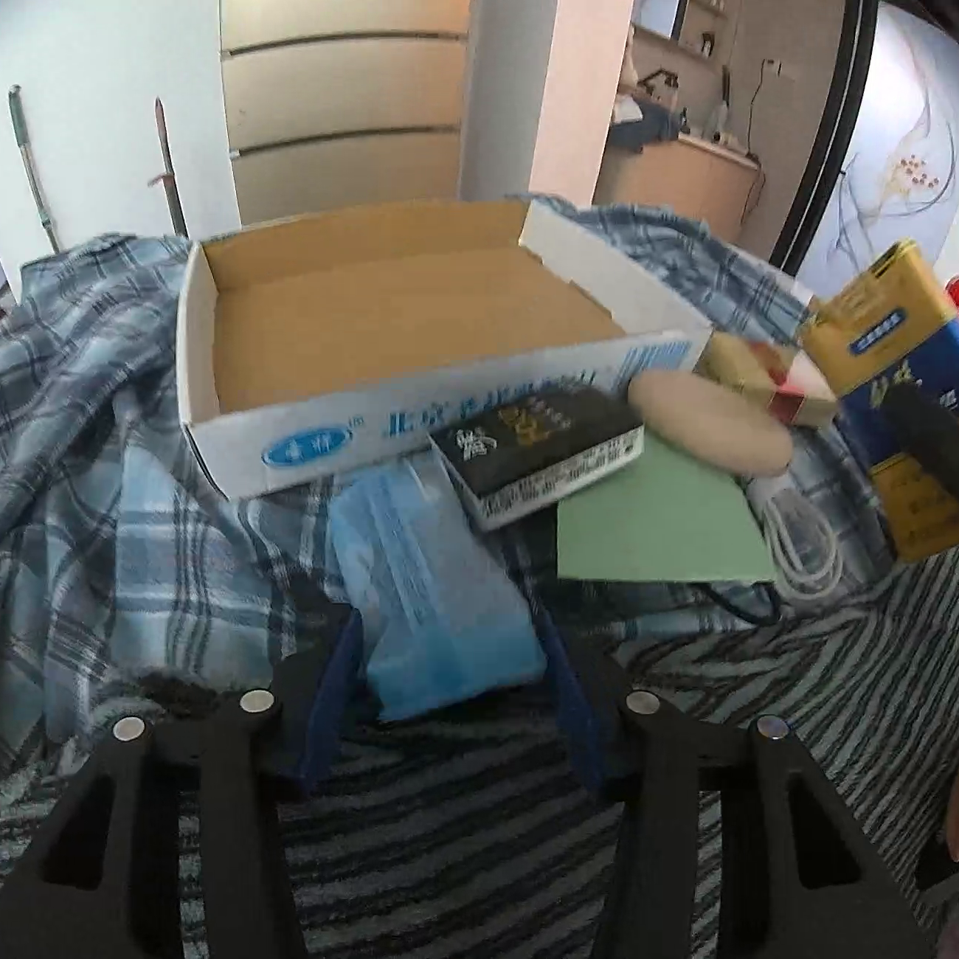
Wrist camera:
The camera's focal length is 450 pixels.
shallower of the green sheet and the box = The green sheet
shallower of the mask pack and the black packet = The mask pack
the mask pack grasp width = 1.5 inches
